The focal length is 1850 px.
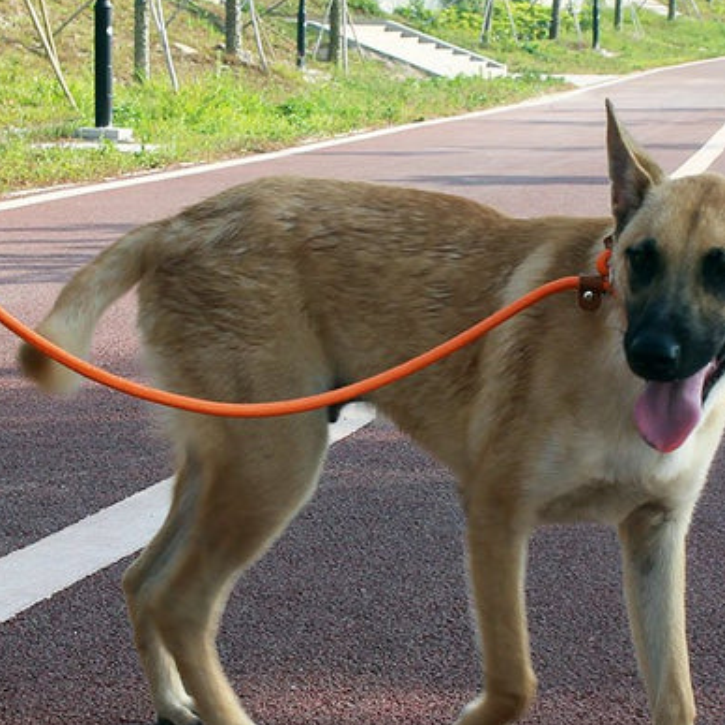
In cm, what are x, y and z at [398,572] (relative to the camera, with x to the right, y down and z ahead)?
(10, 59, 522)

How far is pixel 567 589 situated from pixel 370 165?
49.2 feet

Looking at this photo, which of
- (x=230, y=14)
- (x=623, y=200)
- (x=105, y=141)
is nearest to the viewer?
(x=623, y=200)

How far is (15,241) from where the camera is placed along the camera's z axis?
12.6 meters

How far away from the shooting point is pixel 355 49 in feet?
136

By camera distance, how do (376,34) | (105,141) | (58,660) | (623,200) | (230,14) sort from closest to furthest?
(623,200)
(58,660)
(105,141)
(230,14)
(376,34)

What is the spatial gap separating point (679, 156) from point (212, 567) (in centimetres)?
1785

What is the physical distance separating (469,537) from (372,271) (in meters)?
0.65

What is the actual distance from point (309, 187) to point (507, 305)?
0.61 m

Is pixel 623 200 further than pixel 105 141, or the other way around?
pixel 105 141

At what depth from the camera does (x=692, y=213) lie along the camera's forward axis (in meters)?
3.55

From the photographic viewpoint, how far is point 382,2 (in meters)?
49.9

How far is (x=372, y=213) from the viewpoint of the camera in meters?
4.09

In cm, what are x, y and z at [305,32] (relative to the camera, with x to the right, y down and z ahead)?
(-119, -688, 3837)

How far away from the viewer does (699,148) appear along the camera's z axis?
22.6 metres

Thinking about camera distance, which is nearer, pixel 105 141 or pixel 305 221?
pixel 305 221

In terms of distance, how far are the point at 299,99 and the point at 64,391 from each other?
24114 millimetres

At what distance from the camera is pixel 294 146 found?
22.0 meters

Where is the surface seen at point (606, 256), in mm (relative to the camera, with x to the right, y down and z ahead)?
(490, -212, 3708)

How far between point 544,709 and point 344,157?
16891 millimetres

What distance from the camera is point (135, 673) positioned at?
4.38m

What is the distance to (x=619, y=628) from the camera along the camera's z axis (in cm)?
473

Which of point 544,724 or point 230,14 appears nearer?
point 544,724
